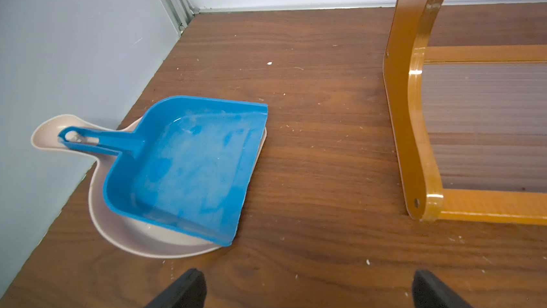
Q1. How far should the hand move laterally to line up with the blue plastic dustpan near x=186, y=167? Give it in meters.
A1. left by 0.114

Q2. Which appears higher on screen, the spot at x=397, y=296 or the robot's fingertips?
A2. the robot's fingertips

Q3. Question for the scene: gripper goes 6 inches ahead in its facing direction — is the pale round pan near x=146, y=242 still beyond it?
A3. no

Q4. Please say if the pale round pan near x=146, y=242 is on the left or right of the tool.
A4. left

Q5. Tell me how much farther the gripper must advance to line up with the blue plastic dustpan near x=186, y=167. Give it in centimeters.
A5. 11.5

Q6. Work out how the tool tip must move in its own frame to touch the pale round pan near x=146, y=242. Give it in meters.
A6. left by 0.125, down by 0.052 and forward by 0.060

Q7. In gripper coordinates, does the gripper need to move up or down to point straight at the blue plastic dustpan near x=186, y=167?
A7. down

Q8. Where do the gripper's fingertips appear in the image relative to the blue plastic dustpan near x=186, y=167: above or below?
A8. below

